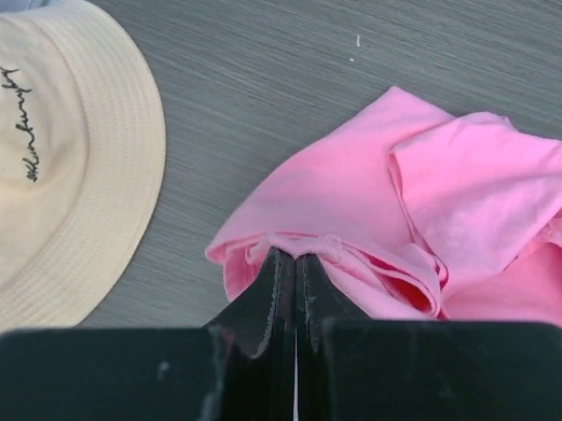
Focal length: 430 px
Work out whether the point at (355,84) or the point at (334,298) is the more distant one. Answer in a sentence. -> In terms of distance to the camera, between the point at (355,84) and the point at (334,298) the larger belongs to the point at (355,84).
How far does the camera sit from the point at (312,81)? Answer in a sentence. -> The depth of the point at (312,81) is 351 millimetres.
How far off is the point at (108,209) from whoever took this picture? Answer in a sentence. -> The picture puts the point at (108,209) at a depth of 345 millimetres.
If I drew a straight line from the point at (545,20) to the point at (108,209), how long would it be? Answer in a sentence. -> Going straight from the point at (545,20) to the point at (108,209) covers 395 millimetres.
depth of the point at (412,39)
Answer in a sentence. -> From the viewpoint of this photo, the point at (412,39) is 348 millimetres away.
